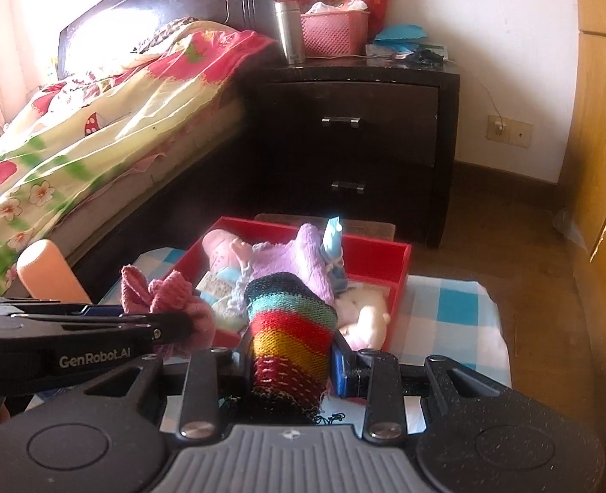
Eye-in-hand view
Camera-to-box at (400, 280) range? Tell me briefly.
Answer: Maybe 33.4 centimetres.
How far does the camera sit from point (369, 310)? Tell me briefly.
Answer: Depth: 26.7 centimetres.
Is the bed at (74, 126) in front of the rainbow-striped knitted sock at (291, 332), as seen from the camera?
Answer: No
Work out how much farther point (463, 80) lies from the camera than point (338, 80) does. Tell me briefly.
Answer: Around 18.9 centimetres deeper.
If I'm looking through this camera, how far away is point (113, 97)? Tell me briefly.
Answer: Roughly 63.8 centimetres.
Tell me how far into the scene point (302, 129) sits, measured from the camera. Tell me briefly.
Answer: Approximately 77.8 centimetres.
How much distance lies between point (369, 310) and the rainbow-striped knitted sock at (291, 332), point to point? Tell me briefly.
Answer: Approximately 16.9 centimetres.
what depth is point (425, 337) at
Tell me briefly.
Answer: 34.8 centimetres or so.
